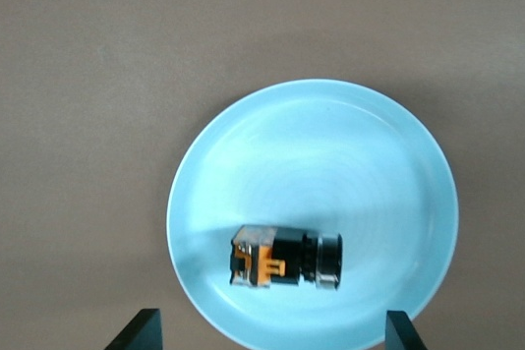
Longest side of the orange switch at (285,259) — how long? Around 6.6 cm.
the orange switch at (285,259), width Around 3.5 cm.
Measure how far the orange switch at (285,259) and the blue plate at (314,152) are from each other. Around 7.1 cm.
